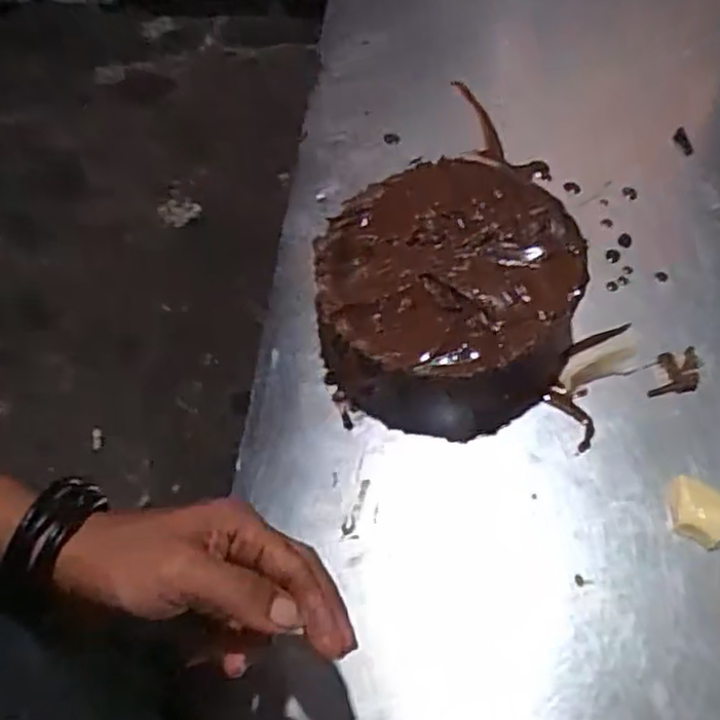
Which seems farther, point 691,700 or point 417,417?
point 417,417

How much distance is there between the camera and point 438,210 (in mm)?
519

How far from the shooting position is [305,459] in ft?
1.695

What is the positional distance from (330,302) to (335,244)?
0.053m

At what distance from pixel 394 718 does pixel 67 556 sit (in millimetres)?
221

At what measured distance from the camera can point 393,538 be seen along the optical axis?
48.8 centimetres

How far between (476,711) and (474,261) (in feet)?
0.919

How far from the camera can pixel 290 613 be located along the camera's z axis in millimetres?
332

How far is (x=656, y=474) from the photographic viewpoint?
487 millimetres

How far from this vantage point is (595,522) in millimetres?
480

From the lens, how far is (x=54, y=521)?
1.108ft

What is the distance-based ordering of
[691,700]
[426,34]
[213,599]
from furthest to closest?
[426,34] > [691,700] > [213,599]

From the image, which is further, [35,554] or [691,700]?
[691,700]

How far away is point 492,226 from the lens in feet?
1.664

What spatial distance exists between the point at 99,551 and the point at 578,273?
1.109ft

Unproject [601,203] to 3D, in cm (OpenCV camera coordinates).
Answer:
(19.9, -12.9, 60.2)

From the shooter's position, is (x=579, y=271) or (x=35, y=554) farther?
(x=579, y=271)

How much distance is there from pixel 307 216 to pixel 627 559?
0.355 m

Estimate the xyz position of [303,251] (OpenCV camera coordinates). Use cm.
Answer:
(-4.5, -8.8, 60.4)

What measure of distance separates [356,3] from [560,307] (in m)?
0.386

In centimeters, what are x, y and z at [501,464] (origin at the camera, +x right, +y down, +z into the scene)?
(9.7, 7.1, 50.5)

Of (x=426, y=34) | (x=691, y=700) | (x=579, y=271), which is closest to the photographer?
(x=691, y=700)

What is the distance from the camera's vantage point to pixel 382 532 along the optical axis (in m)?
0.490
